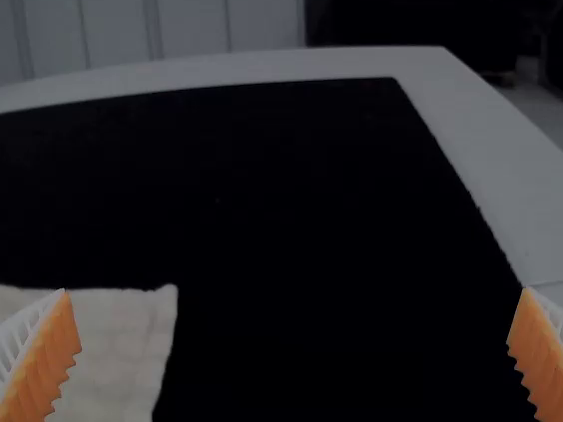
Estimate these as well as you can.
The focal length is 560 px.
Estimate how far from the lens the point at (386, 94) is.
Looks like 74.9 cm.

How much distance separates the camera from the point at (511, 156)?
Maybe 58.0 cm.

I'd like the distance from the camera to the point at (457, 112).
69.4 cm, roughly.

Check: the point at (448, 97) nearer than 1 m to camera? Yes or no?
yes

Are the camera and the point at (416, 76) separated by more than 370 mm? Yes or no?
yes

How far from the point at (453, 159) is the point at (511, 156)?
They're about 7.7 cm apart.

